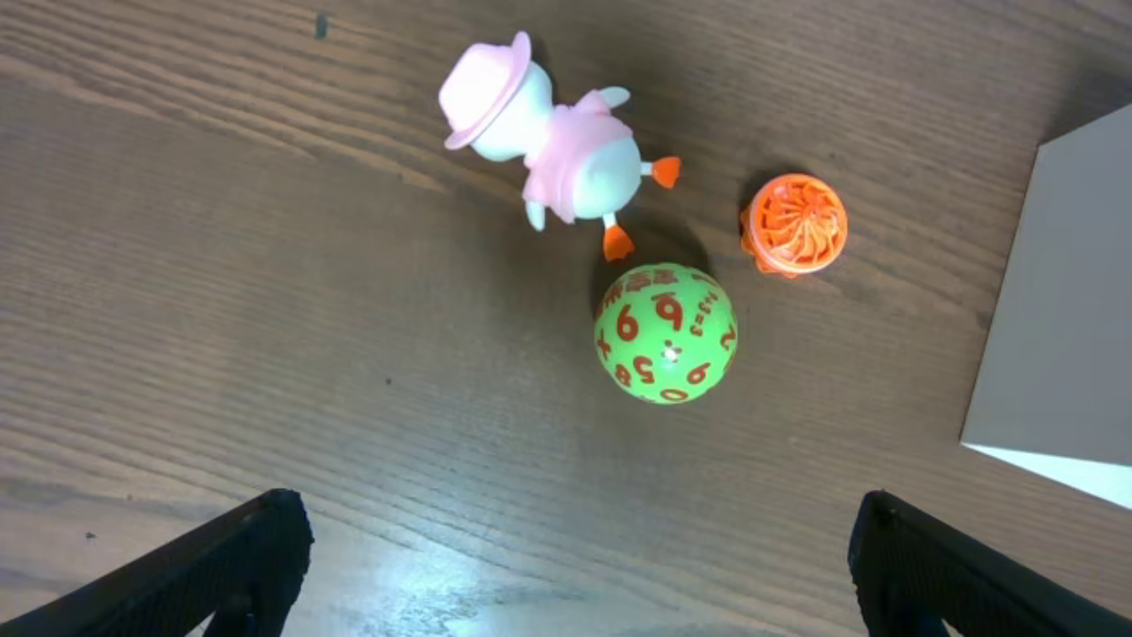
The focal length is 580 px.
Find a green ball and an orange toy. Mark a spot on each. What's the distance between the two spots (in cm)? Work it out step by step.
Green ball: at (665, 328), depth: about 24.3 cm
Orange toy: at (796, 223), depth: about 29.5 cm
Gap in the image plane: about 9.3 cm
Depth gap = 29.5 - 24.3 = 5.2 cm
Distance = sqrt(gap in the image plane^2 + depth gap^2) = sqrt(9.3^2 + 5.2^2) = 10.7 cm
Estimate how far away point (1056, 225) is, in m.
0.30
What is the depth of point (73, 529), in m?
0.28
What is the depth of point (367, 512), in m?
0.29
